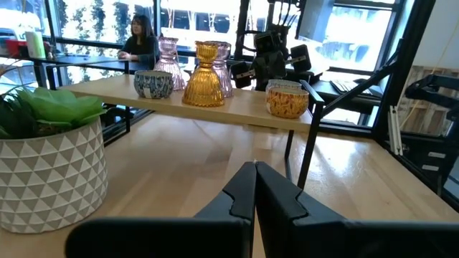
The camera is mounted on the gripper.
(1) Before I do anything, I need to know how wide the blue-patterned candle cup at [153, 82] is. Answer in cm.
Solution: 4.2
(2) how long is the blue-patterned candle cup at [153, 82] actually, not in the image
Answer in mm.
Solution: 58
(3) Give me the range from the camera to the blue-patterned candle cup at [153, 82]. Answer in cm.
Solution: 35.0
